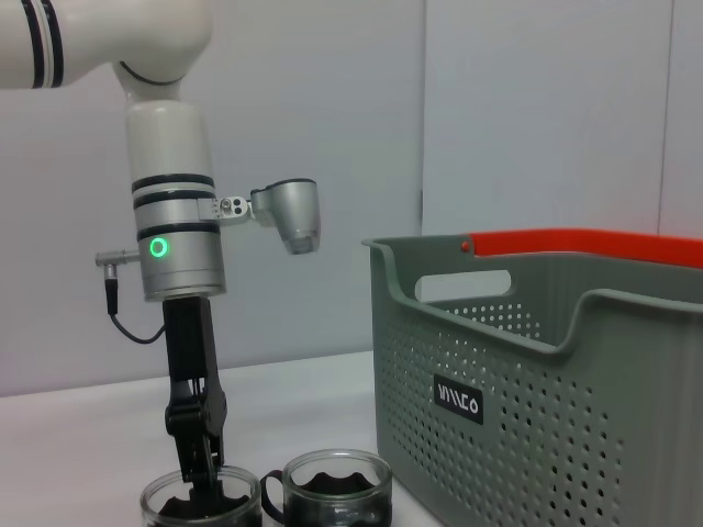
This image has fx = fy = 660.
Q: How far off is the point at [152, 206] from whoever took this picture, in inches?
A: 18.9 in
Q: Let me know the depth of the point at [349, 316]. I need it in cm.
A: 96.0 cm
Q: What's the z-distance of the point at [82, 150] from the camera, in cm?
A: 82.0 cm
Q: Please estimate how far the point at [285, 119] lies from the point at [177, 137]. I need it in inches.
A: 16.6 in
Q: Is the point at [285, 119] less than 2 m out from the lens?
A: Yes
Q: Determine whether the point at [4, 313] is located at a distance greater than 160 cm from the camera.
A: No
